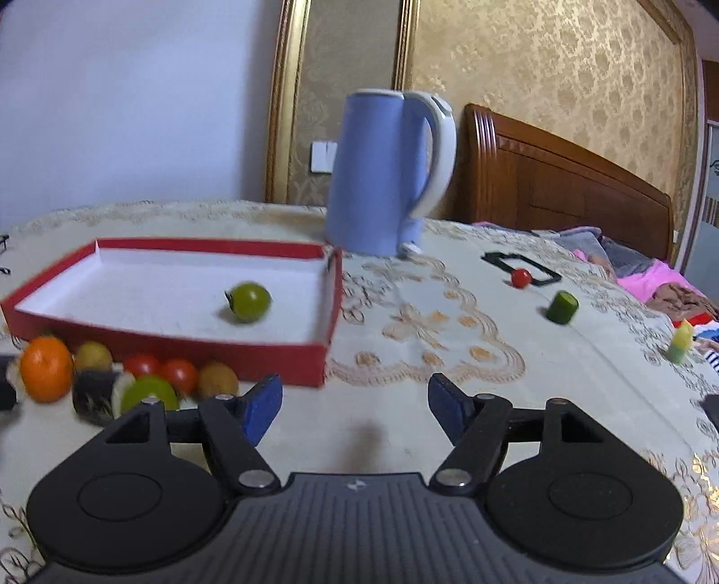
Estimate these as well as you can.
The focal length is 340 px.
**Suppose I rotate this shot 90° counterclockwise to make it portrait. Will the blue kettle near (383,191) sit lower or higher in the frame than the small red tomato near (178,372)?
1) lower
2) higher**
2

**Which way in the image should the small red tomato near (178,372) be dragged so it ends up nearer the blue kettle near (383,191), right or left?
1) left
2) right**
2

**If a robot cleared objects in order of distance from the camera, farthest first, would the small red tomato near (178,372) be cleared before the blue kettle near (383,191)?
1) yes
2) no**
2

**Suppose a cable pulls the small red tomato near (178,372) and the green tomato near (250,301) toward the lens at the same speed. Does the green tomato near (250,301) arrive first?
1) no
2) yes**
1

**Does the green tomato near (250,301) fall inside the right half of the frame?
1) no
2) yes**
1

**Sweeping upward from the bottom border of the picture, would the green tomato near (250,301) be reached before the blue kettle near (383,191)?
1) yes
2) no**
1

